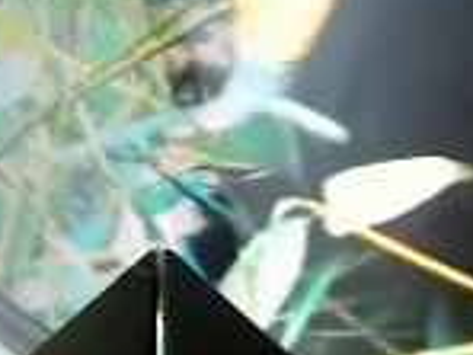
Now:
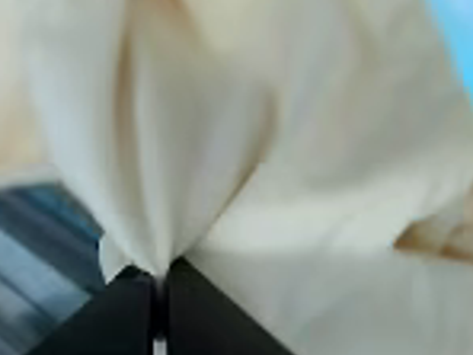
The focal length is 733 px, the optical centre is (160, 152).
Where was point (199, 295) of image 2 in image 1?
on the gripper
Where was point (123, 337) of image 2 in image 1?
on the gripper
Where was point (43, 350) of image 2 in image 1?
on the gripper
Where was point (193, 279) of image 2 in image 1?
on the gripper
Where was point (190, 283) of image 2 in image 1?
on the gripper
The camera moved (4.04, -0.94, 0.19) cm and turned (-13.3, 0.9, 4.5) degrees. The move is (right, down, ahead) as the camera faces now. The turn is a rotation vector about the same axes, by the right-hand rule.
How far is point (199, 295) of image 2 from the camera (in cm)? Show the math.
Match in image 1: it moves with the camera, so can't triangulate
Estimated depth ≈ 16.2 cm
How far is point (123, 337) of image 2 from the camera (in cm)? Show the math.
Match in image 1: it moves with the camera, so can't triangulate
Estimated depth ≈ 14.1 cm
